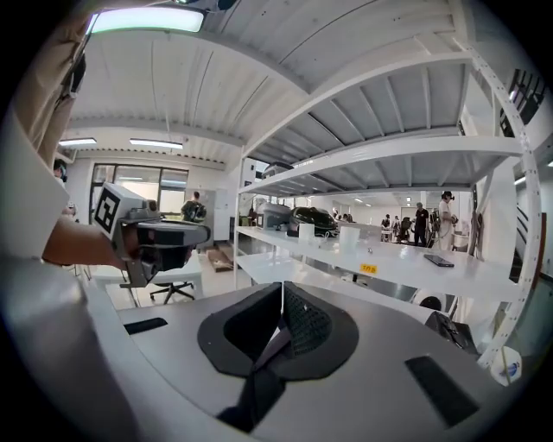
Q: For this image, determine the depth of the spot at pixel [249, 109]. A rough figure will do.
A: Roughly 6 feet.
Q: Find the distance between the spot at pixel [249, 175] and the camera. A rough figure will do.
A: Roughly 16 feet from the viewpoint.
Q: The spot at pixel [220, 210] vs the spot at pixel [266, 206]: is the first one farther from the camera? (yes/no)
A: Yes.
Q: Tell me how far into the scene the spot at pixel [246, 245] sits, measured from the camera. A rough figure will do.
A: Its depth is about 13 feet.
